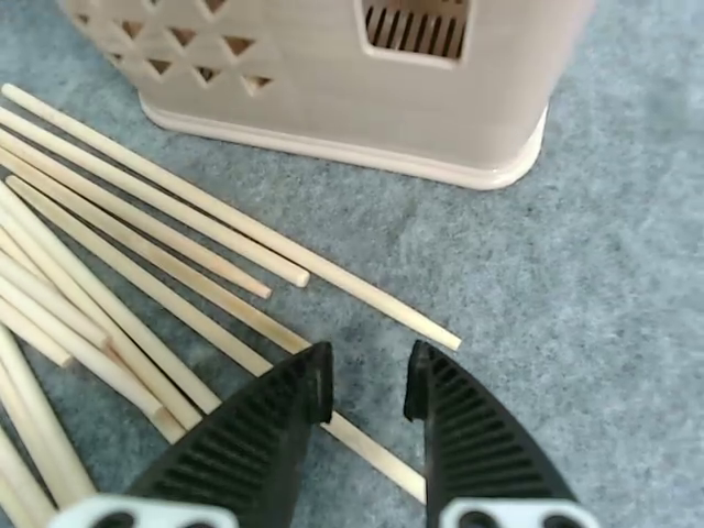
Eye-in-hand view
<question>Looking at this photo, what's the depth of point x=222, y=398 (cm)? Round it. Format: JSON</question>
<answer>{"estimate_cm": 15}</answer>
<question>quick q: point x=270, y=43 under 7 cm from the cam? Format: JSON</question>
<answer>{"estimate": false}</answer>
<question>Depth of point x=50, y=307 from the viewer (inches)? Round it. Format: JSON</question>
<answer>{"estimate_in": 6}</answer>
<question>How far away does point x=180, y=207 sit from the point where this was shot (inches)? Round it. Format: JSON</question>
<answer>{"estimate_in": 7}</answer>
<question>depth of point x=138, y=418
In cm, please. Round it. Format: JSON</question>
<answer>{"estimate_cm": 15}</answer>
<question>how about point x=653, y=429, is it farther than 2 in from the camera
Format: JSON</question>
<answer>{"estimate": true}</answer>
